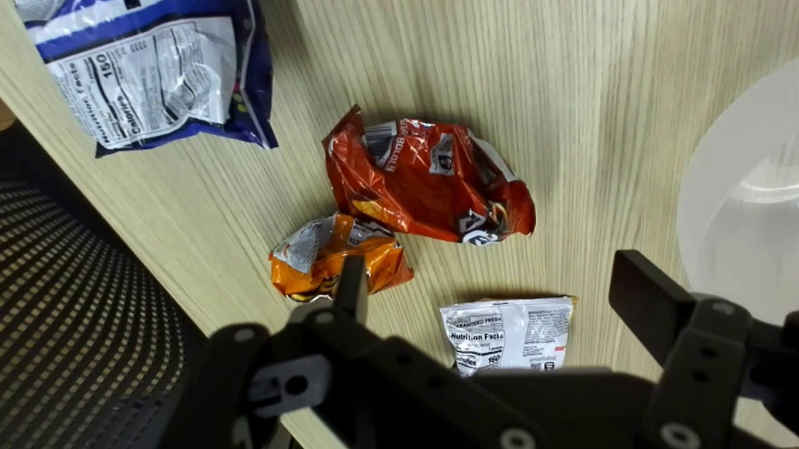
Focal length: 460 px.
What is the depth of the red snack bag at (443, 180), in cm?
27.2
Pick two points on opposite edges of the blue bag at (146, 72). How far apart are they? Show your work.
Actual span ≈ 11.8 cm
Edge pixels: (55, 78), (272, 66)
Span in the image = √((272 - 55)² + (78 - 66)²) = 217 px
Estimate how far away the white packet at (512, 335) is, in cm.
40.9
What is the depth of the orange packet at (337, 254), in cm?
32.9
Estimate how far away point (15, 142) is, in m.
0.602
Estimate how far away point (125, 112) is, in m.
0.251
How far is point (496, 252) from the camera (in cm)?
37.2
